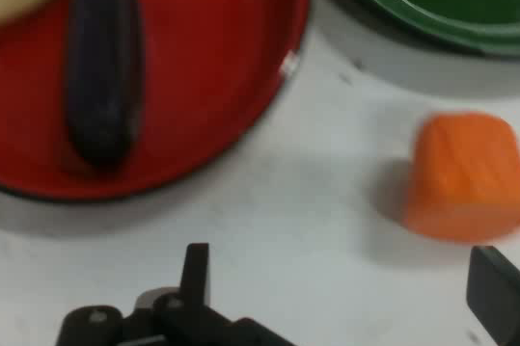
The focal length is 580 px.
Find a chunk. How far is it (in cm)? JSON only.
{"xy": [465, 176], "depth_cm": 25.8}
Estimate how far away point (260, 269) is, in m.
0.31
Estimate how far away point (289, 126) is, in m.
0.33
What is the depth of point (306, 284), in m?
0.30
